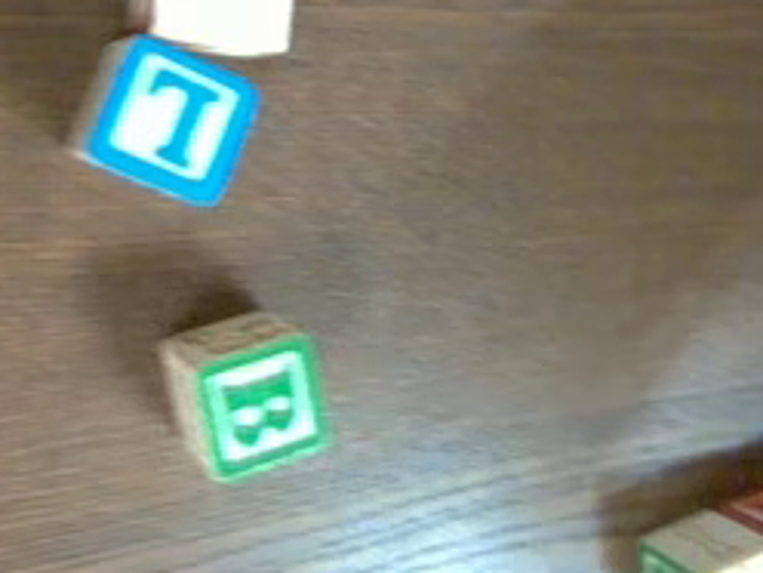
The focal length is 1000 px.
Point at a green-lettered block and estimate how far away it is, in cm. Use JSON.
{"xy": [244, 371], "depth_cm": 23.8}
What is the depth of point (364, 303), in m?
0.281
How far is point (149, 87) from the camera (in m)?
0.221
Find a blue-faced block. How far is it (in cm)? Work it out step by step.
Location: (167, 112)
Edge pixels: (94, 89), (242, 150)
Span in the image = √((242 − 94)² + (150 − 89)²) = 160 px
Real span ≈ 3.6 cm
Depth = focal length × real span / span in the image = 1000 × 3.6 / 160 = 22.5 cm
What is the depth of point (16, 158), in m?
0.243
